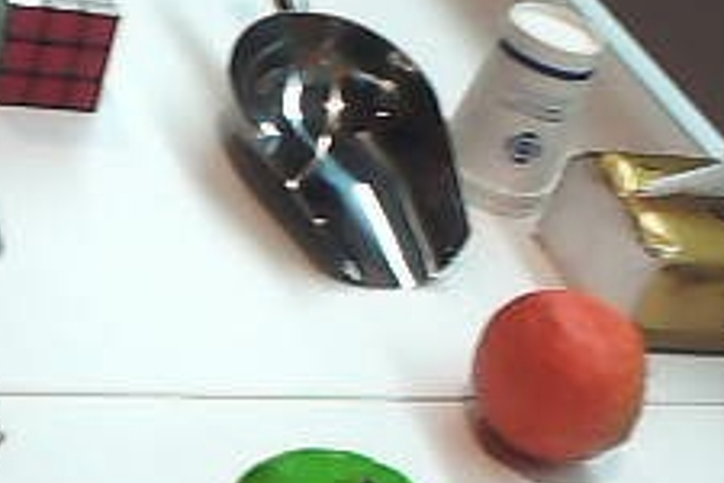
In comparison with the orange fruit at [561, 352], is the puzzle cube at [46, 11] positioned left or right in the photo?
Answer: left
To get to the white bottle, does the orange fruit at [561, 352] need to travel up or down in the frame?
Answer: up
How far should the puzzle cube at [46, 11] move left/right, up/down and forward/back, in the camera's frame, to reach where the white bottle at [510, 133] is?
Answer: right by 23.8 centimetres; down by 5.4 centimetres; forward by 6.8 centimetres
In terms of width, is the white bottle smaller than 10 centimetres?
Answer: yes
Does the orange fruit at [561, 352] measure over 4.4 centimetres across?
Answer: yes
